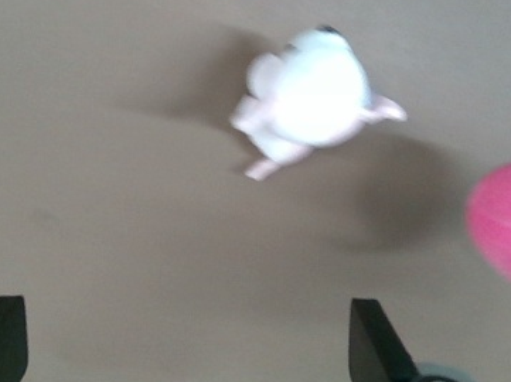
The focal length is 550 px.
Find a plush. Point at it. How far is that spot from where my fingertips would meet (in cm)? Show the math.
Where the fingertips would meet: at (188, 330), depth ~ 16.4 cm
Plush: at (310, 99), depth ~ 49.9 cm
Ahead = object depth - fingertip depth = 49.9 - 16.4 = 33.5 cm
Right of the fingertips ~ 9.0 cm
Down from the fingertips ~ -8.4 cm
Total distance = sqrt(ahead**2 + right**2 + down**2) = sqrt(33.5**2 + 9.0**2 + (-8.4)**2) = 35.7 cm
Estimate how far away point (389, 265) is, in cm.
73.1
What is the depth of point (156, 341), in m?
0.68
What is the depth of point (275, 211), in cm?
68.3
